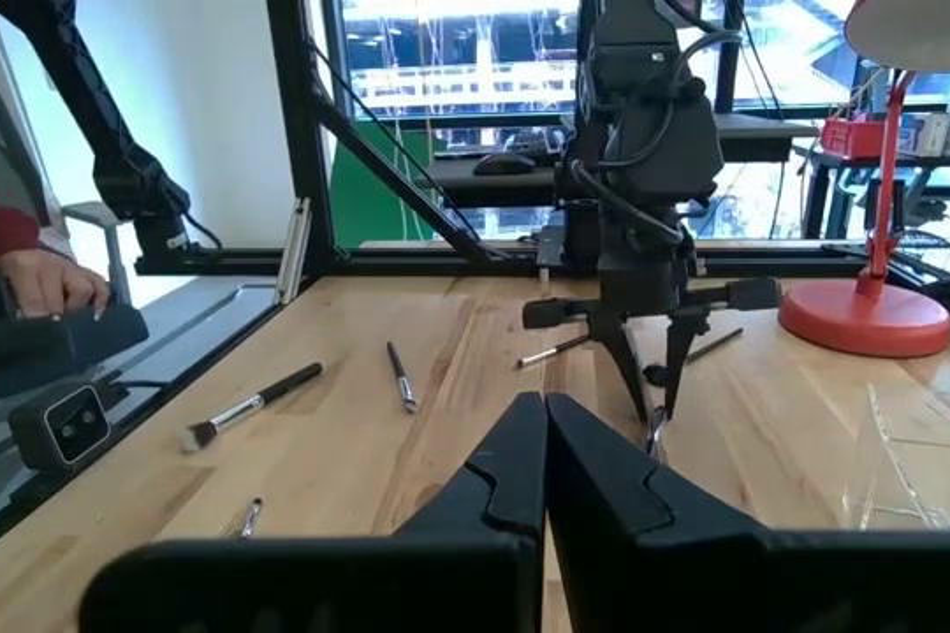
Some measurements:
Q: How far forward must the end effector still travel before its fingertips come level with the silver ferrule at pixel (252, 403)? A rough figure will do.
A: 31 cm.
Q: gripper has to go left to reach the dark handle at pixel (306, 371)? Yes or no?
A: Yes.
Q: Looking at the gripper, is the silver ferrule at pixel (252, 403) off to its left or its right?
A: Left.
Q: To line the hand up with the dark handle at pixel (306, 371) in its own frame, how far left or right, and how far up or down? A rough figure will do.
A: Left 18 cm / down 17 cm.
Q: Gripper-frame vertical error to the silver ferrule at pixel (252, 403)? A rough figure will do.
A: Down 17 cm.
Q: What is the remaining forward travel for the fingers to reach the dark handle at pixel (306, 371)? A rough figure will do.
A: 36 cm.
